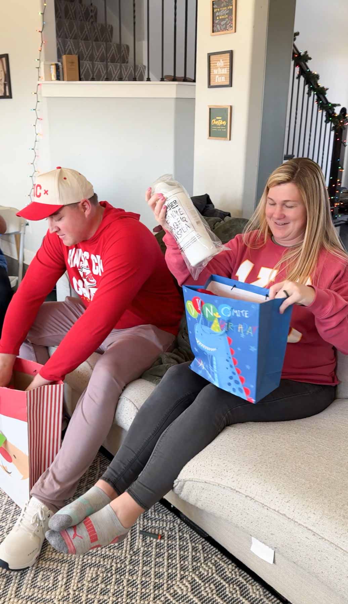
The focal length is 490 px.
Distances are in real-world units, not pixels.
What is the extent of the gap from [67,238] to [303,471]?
3.75 ft

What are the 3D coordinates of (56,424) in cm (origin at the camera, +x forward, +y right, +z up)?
(164, -39, -41)

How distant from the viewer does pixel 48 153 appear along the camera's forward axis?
167 inches

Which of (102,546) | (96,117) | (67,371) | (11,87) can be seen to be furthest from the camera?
(11,87)

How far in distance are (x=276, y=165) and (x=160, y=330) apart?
138 centimetres

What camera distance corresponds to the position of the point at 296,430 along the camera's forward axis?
1.41 meters

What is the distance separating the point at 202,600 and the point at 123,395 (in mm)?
652

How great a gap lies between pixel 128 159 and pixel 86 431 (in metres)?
2.68

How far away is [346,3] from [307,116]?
6.83ft

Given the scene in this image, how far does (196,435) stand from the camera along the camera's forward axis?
4.51 ft

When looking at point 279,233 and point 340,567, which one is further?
point 279,233

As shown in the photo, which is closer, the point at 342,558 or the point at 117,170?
the point at 342,558

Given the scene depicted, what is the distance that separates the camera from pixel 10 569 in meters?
1.46

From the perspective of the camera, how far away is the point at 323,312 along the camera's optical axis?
1342 mm

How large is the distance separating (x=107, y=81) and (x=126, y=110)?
1.08 feet

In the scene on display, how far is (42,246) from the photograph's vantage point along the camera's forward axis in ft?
6.70

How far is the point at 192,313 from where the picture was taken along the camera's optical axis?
1.41 metres

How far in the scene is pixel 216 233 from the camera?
2.18 meters

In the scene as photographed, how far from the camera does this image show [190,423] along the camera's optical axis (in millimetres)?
1391

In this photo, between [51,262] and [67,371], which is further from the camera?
[51,262]

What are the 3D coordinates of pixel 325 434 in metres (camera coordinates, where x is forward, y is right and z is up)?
(1.40, 0.43, -0.38)

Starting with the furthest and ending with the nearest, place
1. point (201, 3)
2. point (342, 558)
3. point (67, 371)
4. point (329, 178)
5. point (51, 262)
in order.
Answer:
point (329, 178) > point (201, 3) > point (51, 262) > point (67, 371) > point (342, 558)

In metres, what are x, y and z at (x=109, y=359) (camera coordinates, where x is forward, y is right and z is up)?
(1.71, -0.22, -0.20)
